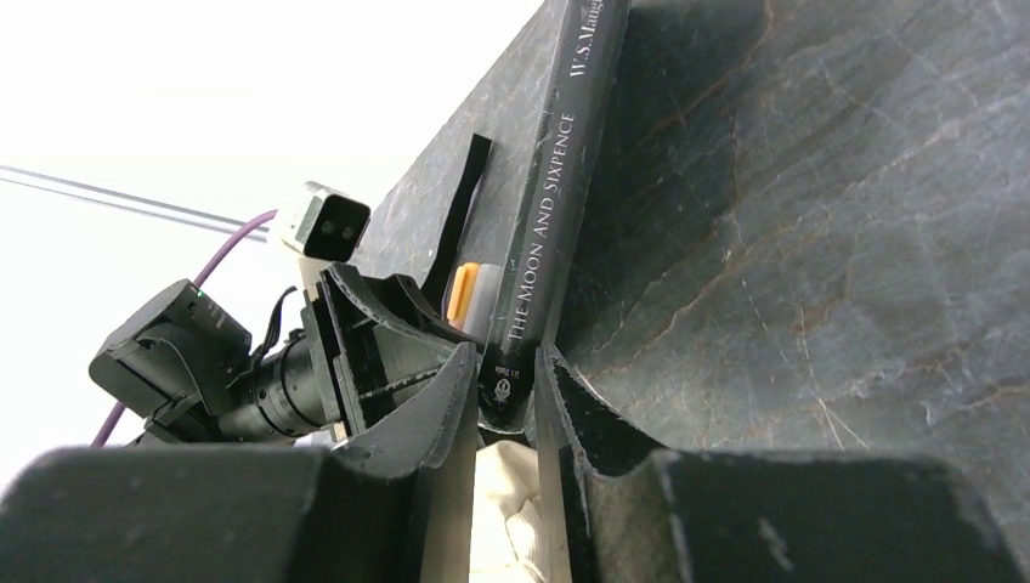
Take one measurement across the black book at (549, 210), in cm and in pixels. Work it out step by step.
Physical span ≈ 1.8 cm
Opposite edges: (521, 204), (581, 218)
Span in the image = √((581 − 521)² + (218 − 204)²) = 62 px
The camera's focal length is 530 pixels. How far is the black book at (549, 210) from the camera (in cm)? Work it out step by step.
Distance from the camera = focal length × physical span ÷ span in the image = 530 × 1.8 ÷ 62 = 15.4 cm
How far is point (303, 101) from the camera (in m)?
0.590
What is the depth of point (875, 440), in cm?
14.7
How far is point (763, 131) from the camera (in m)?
0.202
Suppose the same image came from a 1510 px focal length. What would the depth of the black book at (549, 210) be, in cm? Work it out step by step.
Distance from the camera = focal length × physical span ÷ span in the image = 1510 × 1.8 ÷ 62 = 43.8 cm
